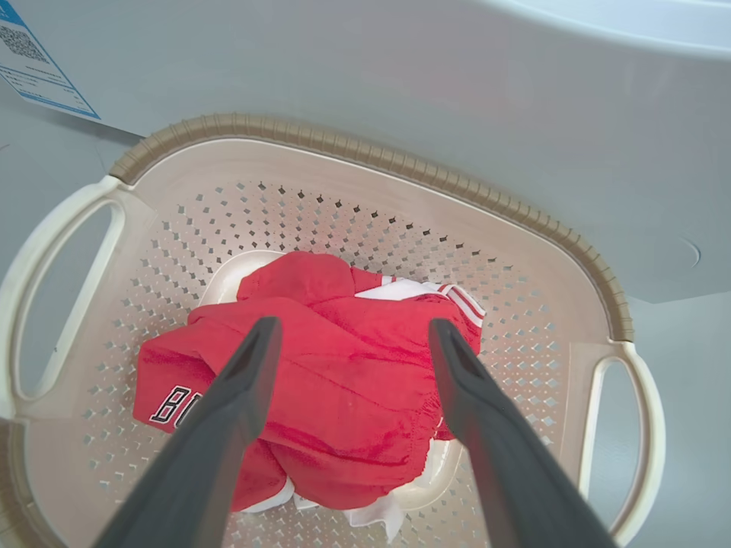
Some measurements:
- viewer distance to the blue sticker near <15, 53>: 23.6 centimeters
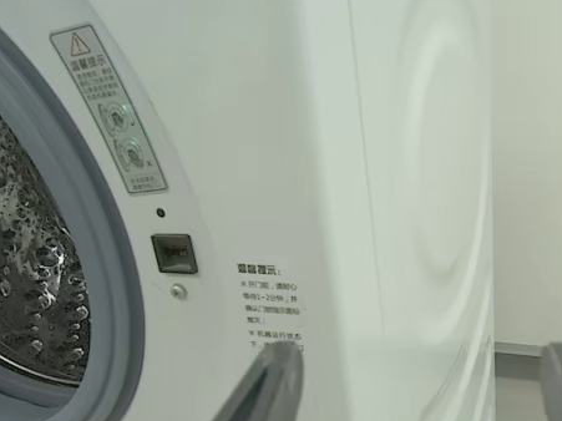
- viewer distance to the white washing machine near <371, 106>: 31.7 centimeters
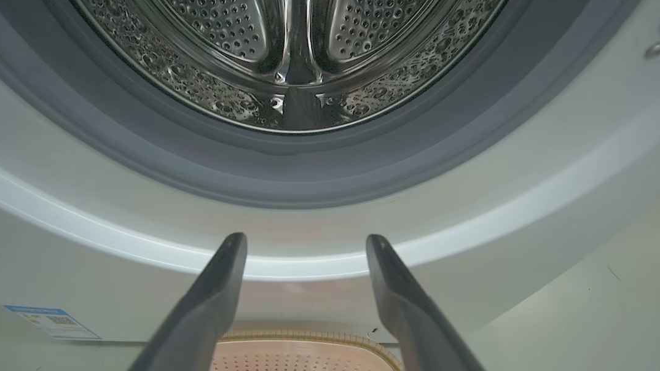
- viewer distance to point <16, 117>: 14.1 centimeters
